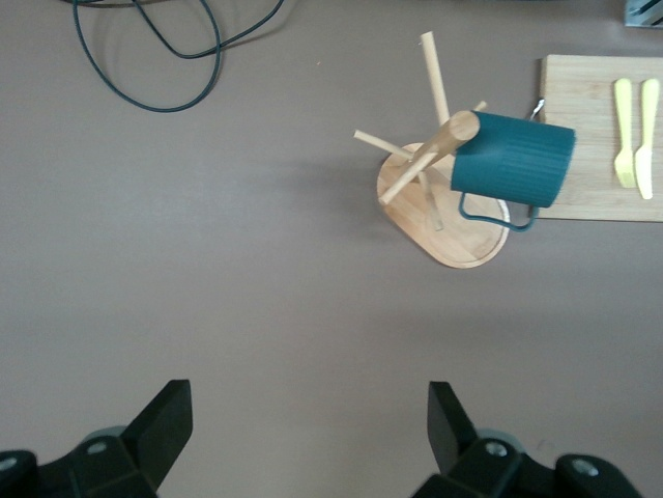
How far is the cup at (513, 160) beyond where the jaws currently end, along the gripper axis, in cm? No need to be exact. The gripper's remaining advance to be level with the cup at (513, 160) is 20cm.
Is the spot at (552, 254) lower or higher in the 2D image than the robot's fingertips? In the 2D image, the spot at (552, 254) appears higher than the robot's fingertips.
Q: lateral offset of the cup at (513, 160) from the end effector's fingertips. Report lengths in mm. To line the gripper up with the cup at (513, 160), it needs to move 166mm to the right.
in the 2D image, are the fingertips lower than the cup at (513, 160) Yes.
